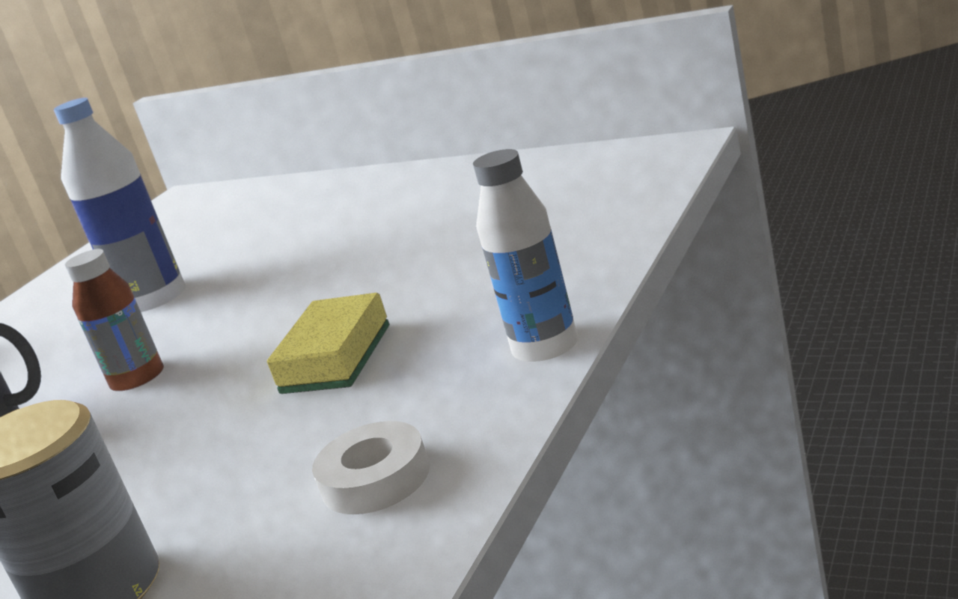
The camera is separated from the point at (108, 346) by 86.8 cm.
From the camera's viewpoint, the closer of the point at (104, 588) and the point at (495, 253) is the point at (104, 588).
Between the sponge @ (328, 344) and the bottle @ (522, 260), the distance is 16.1 cm.
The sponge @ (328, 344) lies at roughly 79.4 cm from the camera.
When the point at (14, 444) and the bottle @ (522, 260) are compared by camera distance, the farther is the bottle @ (522, 260).
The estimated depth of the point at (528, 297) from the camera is 73.5 cm.
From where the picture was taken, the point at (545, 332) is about 74.6 cm away.
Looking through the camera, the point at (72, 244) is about 356.9 cm away.
